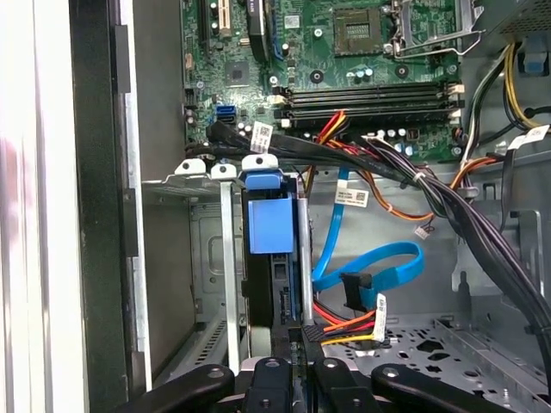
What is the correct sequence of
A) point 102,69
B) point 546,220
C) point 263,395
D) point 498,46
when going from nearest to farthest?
1. point 263,395
2. point 102,69
3. point 546,220
4. point 498,46

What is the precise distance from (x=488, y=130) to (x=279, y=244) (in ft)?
0.82

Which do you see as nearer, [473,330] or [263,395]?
[263,395]

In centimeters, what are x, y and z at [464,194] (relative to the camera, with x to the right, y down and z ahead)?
(15.2, -1.3, 27.1)

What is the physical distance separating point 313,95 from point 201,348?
0.733ft

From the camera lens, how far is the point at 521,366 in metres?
0.22

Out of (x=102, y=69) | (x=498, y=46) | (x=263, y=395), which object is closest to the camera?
(x=263, y=395)

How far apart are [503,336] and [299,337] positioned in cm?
19.7

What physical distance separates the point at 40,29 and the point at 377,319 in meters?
0.40

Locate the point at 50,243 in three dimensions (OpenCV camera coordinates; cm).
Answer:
(-22.1, 3.3, 33.6)

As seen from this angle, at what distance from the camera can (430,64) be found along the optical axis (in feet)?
0.98

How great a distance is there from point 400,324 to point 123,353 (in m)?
0.25

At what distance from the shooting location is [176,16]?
297mm

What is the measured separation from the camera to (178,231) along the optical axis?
0.28 m

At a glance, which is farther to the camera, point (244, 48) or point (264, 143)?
point (244, 48)

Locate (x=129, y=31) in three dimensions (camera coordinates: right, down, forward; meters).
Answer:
(-0.067, -0.084, 0.158)

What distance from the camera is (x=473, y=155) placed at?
0.987 ft

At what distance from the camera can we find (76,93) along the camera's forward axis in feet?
0.50

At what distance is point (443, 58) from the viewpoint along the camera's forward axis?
0.972 feet

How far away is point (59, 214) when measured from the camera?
335mm

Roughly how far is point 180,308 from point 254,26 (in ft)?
0.71

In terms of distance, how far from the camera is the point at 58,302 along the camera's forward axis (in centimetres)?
33.6

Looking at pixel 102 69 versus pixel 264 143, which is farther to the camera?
pixel 264 143
